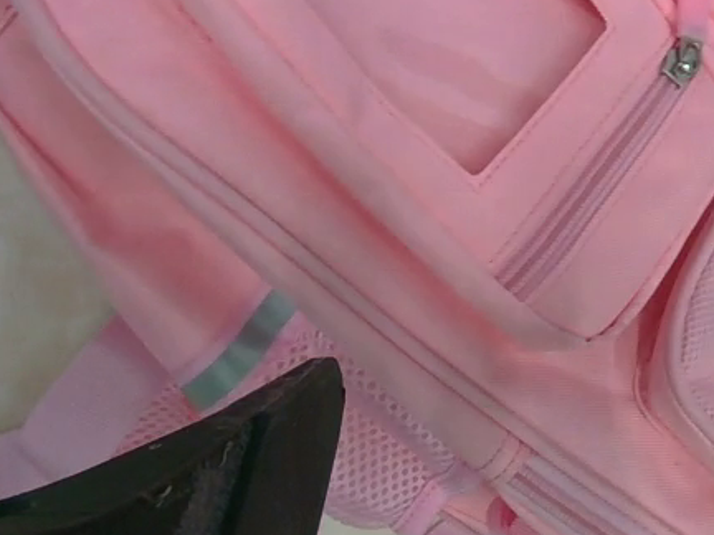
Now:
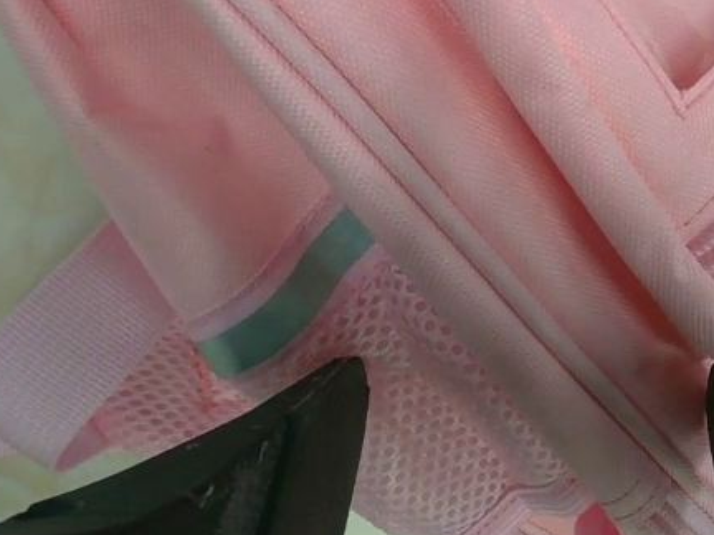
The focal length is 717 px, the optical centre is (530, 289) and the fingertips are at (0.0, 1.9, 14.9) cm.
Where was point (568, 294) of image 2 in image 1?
[424, 323]
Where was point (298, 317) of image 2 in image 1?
[248, 363]
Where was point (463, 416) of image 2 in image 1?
[384, 428]
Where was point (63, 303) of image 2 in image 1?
[85, 377]
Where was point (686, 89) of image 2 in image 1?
[478, 174]
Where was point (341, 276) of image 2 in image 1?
[276, 334]
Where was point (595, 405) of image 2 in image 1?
[460, 399]
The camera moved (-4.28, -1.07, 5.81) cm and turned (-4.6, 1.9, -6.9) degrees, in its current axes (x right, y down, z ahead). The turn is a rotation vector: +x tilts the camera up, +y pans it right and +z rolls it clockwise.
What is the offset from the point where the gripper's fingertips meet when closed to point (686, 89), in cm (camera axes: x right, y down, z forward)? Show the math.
In image 1: (478, 174)
Lens distortion: small
Corrected for the turn = (478, 174) rotated by (4.6, -1.9, 6.9) degrees = (471, 107)
Parallax in x = 471 - 686 = -215 px
Pixels from centre = 471 - 530 = -59 px
Depth = (focal length × move right - pixels from centre × move ahead) / parallax = (717 × (-4.28) - (-59) × 5.81) / (-215) = (-3068.76 - (-342.79)) / (-215) = -2725.97 / (-215) = 12.7 cm
Right of the camera = (x - centre x) × depth / focal length = (686 - 530) × 12.7 / 717 = 2.8 cm
Down from the camera = (y - centre y) × depth / focal length = (89 - 289) × 12.7 / 717 = -3.5 cm
From the fingertips = (right, down, depth) - fingertips = (2.8, -3.5, 12.7) - (0.0, 1.9, 14.9) = (2.8, -5.4, -2.2) cm
Would closing now pinch that exact spot? no
